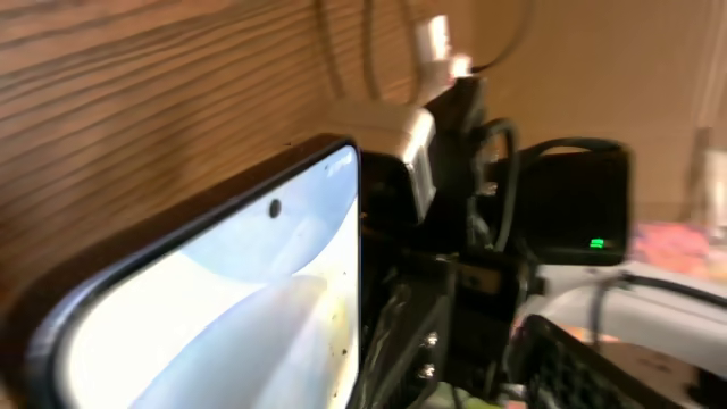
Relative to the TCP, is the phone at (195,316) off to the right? No.
